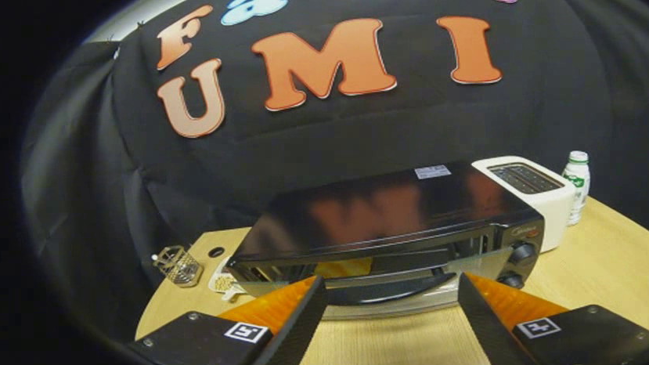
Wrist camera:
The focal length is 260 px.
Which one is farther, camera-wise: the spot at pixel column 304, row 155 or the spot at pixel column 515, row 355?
spot at pixel column 304, row 155

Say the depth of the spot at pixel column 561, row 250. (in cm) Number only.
29.8

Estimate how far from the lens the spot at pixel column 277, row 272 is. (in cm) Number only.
28.5

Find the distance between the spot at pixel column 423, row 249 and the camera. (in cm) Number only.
23.3

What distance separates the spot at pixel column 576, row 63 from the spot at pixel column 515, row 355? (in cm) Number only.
107.0

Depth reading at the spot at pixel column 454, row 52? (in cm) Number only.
59.0

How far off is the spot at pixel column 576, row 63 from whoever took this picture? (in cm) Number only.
46.8

